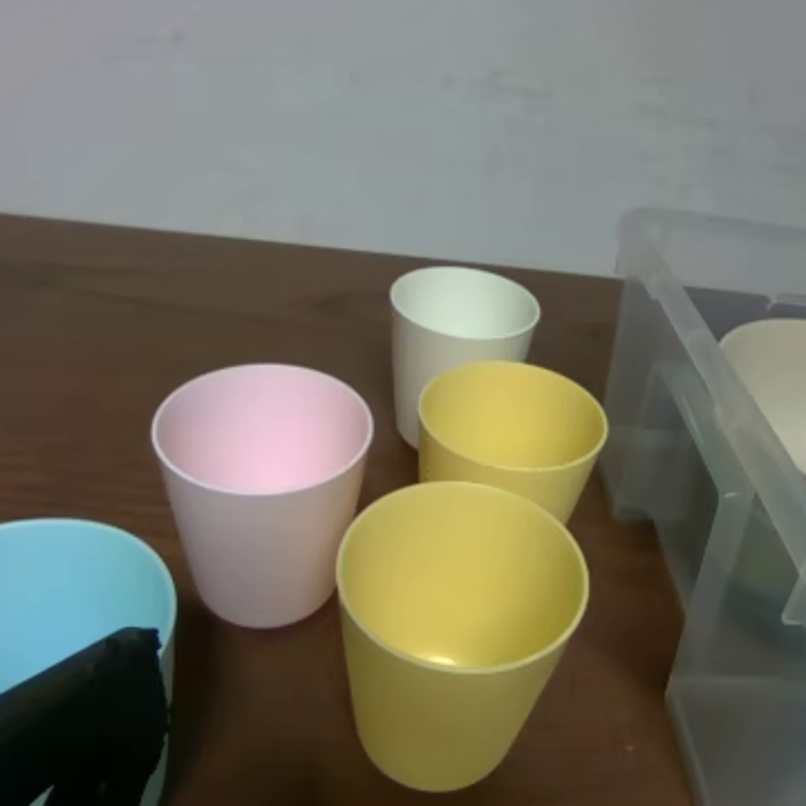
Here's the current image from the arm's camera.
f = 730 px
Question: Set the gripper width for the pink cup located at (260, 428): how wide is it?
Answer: 66 mm

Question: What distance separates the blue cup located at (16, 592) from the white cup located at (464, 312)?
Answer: 242 mm

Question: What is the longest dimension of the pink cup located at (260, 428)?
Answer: 98 mm

